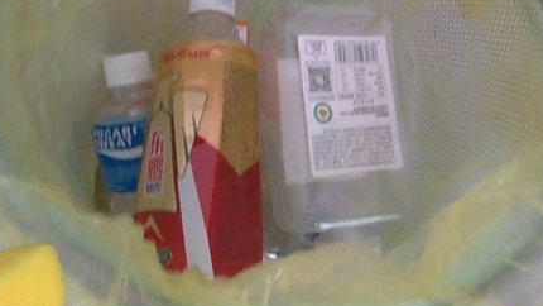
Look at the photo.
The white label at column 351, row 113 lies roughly 8.3 inches from the fingertips.
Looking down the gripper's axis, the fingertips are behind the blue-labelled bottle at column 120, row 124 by 8.2 inches.
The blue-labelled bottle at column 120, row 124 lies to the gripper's left.
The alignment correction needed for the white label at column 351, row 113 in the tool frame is 1.1 inches to the right and 3.0 inches down.
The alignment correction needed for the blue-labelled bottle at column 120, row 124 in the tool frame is 4.7 inches to the left and 3.7 inches down.
